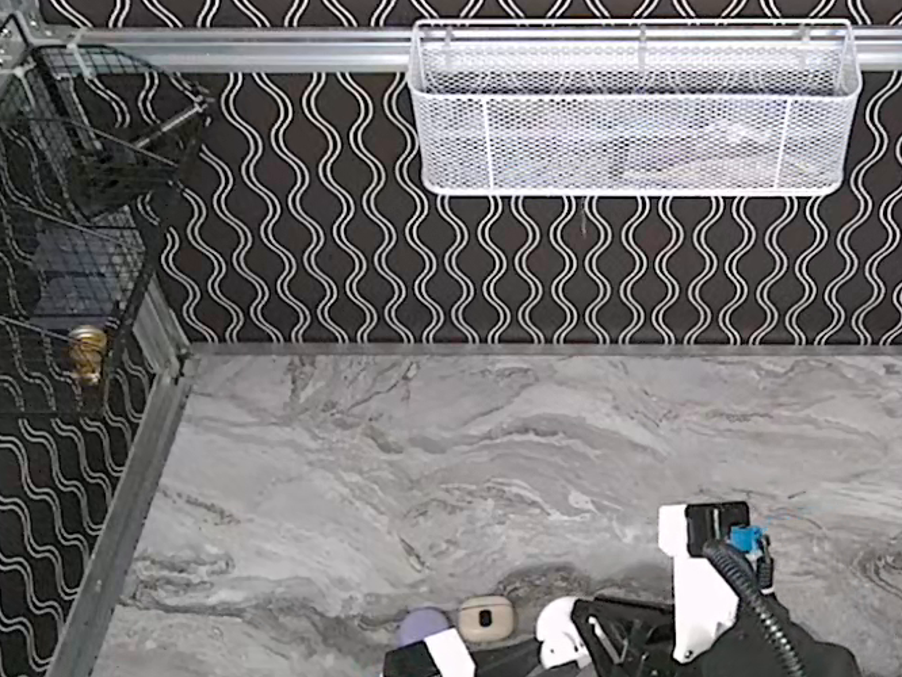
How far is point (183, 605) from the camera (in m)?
1.006
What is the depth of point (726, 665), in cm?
49.3
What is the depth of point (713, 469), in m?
1.118
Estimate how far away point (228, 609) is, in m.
1.007
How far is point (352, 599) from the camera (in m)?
1.019
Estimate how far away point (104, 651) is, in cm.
97.9
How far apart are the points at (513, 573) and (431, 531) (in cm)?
10.5
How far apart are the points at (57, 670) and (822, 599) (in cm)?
77.5
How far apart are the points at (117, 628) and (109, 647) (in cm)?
2.3
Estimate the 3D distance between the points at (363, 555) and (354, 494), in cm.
8.3
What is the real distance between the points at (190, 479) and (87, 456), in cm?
10.6
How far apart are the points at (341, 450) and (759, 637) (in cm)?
74.3
